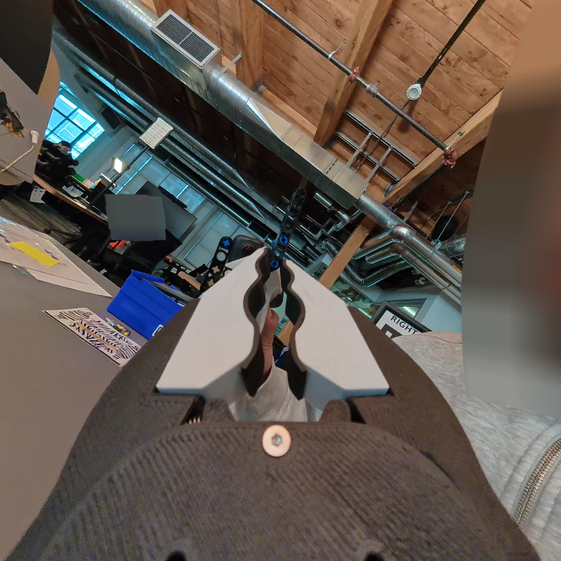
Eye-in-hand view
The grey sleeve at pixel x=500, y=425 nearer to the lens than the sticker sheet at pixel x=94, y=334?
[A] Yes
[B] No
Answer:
A
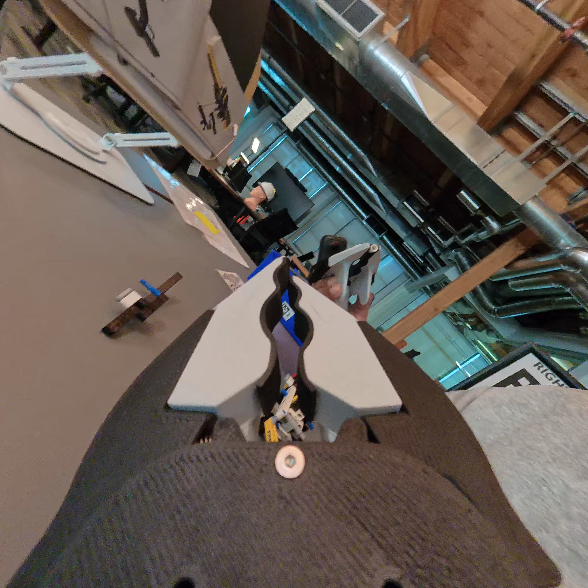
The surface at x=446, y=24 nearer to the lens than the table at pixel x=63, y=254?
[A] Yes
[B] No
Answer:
B
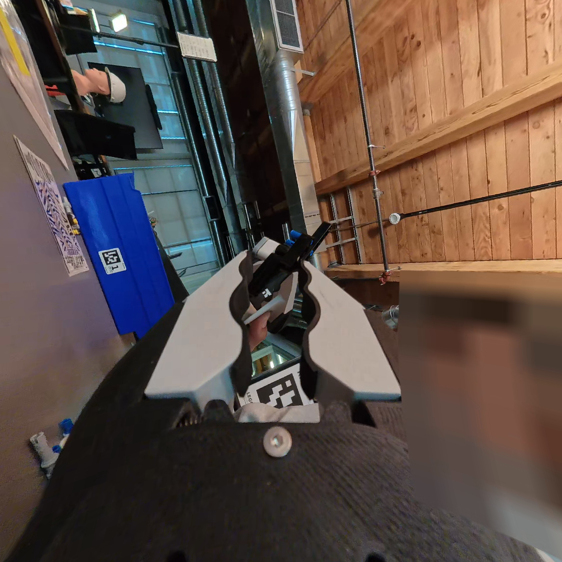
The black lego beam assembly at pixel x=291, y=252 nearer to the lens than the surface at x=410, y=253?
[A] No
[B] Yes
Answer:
B
